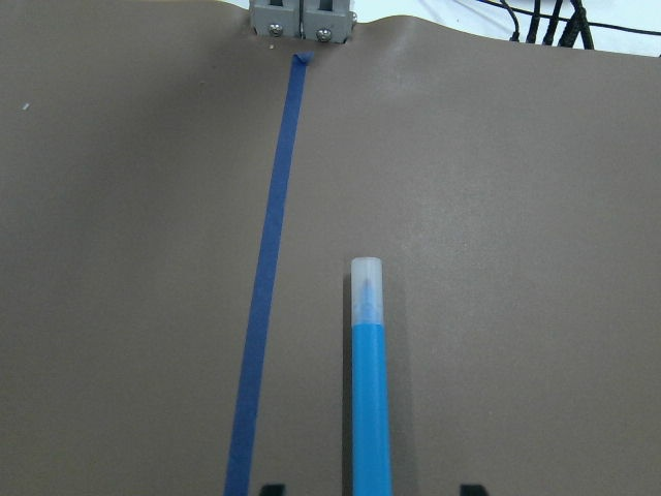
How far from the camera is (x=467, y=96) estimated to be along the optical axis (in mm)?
326

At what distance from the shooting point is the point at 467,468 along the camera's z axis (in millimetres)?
218

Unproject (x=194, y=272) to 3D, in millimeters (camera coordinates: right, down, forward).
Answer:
(-73, 14, 256)

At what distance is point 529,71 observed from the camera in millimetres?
340

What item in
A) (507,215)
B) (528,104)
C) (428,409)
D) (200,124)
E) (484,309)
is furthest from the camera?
(528,104)

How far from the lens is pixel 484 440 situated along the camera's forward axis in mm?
224

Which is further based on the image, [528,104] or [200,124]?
[528,104]

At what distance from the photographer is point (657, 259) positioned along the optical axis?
273mm

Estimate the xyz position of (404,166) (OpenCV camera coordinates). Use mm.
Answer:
(46, -49, 296)

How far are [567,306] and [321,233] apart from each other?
0.458 ft

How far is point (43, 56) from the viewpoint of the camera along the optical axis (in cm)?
32.7

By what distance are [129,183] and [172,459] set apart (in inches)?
6.18

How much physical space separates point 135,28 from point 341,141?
0.177m

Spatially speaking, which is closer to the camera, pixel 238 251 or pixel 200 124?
pixel 238 251

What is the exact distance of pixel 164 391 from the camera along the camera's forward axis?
0.227m

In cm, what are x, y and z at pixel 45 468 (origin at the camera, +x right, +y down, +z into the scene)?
(-12.6, 9.9, 21.0)

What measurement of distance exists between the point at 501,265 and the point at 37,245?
0.842 feet

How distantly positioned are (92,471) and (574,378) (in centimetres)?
23.2

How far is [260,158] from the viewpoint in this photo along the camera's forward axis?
0.294 metres

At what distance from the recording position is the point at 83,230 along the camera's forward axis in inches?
10.46

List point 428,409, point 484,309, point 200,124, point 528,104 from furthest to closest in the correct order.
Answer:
point 528,104 → point 200,124 → point 484,309 → point 428,409

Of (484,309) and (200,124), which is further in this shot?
(200,124)

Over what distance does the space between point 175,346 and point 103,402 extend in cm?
4.0
